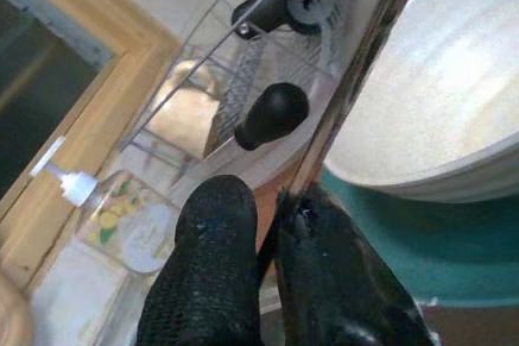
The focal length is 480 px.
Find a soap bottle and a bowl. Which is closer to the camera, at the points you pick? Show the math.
Soap bottle: at (126, 220), depth ~ 42.4 cm
Bowl: at (474, 109), depth ~ 24.4 cm
Comparison: 24.4 < 42.4
Answer: bowl
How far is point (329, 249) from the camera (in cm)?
7.1
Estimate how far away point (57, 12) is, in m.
0.732
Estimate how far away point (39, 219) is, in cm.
52.0
